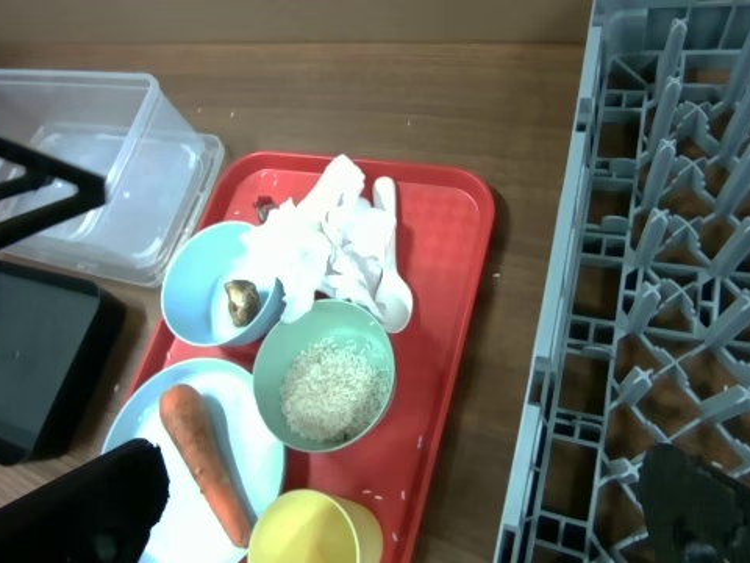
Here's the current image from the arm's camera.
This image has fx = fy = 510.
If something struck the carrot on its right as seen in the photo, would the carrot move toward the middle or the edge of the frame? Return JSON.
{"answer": "the edge"}
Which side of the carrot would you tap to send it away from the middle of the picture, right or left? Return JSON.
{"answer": "right"}
